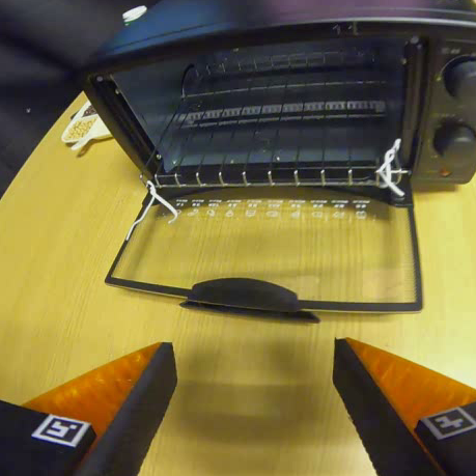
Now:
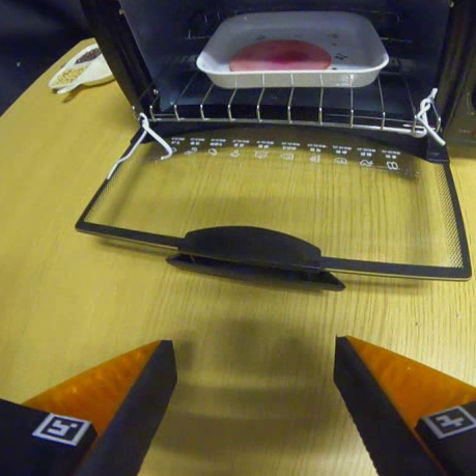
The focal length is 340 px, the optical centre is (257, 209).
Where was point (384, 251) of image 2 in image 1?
[356, 290]
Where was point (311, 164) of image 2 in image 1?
[294, 217]
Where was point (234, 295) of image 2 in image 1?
[236, 328]
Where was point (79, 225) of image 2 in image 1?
[106, 280]
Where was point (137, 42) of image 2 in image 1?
[136, 115]
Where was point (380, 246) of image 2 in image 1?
[353, 285]
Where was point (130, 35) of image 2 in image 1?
[128, 111]
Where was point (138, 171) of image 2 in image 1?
[151, 230]
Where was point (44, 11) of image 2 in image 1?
[45, 59]
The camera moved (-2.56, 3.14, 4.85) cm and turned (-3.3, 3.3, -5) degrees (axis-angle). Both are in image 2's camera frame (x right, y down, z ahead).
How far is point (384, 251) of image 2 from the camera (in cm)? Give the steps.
In image 1: (356, 290)
Lens distortion: too large to triangulate
Depth by eye ~ 22.1 cm
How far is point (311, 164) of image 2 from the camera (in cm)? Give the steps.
In image 1: (294, 217)
Lens distortion: too large to triangulate
Depth by eye ~ 27.6 cm
